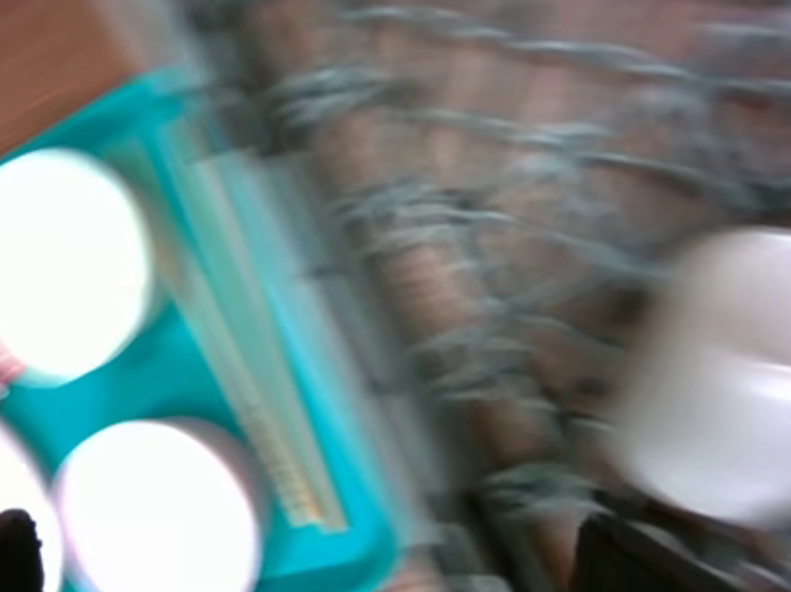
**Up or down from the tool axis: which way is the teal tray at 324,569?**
down

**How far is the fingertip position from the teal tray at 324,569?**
11.4 in

